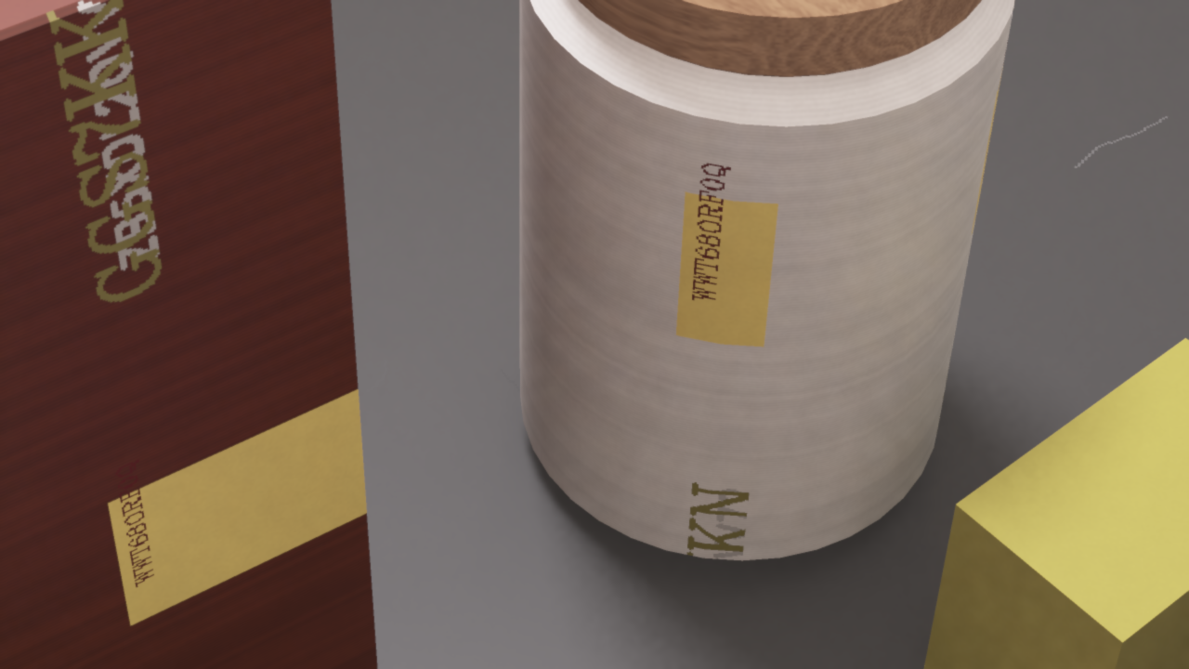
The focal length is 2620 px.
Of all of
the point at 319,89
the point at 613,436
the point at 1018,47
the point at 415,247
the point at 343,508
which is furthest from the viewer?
the point at 1018,47

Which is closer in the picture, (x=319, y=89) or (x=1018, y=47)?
(x=319, y=89)

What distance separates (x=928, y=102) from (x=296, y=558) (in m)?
0.117

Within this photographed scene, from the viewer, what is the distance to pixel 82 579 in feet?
1.220

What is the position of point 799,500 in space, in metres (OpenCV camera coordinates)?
(0.035, 0.028, 0.446)

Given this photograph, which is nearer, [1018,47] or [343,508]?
[343,508]

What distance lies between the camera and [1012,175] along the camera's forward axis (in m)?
0.531

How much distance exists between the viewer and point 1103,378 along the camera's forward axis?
49.4cm

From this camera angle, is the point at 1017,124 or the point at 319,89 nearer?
the point at 319,89

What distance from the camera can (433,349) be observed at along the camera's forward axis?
1.627 feet

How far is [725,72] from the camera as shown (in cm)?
38.0

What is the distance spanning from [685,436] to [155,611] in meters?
0.096

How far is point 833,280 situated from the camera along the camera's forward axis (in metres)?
0.406

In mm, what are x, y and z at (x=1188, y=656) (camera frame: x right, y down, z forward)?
(96, 52, 425)

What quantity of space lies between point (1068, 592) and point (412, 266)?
161mm

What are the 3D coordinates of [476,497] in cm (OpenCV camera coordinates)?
(-2.1, 2.9, 47.2)

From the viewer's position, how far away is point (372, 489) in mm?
473

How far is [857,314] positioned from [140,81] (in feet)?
0.461

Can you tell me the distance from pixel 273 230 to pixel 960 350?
18.9 cm

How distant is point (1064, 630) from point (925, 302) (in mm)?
57

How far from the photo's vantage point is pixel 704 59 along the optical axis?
1.236 ft

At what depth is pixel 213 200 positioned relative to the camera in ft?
1.105

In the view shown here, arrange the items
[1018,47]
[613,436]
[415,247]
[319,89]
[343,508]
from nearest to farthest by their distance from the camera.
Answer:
[319,89] → [343,508] → [613,436] → [415,247] → [1018,47]
